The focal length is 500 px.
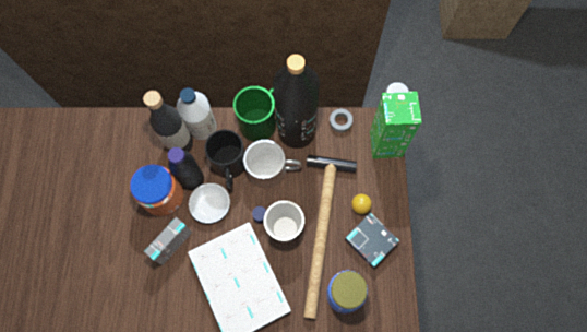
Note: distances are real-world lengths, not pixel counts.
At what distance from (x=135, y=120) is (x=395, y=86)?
23.36 inches

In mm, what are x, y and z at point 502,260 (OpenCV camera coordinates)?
(814, 368, 1934)

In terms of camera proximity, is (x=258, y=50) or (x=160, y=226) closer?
(x=160, y=226)

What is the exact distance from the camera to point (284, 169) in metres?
1.093

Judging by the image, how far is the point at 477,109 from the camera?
84.22 inches

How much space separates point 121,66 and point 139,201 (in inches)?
32.63

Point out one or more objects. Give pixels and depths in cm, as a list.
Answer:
- jar (347, 292): 93.9 cm
- box (168, 241): 101.3 cm
- mug (267, 164): 113.5 cm
- bottle (186, 168): 100.5 cm

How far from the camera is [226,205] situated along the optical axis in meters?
1.096

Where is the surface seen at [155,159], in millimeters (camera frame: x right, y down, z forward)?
(-307, -14, 1146)

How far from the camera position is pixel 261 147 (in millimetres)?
1108

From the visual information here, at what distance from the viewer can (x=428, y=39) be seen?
225.3cm

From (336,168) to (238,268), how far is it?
297 mm

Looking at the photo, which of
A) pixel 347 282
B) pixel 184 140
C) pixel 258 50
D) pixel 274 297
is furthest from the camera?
pixel 258 50

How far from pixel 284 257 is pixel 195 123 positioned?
336 mm

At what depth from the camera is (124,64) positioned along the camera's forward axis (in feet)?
5.557

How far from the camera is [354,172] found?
3.652 ft

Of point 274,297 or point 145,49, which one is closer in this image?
point 274,297

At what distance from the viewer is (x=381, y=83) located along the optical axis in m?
2.185
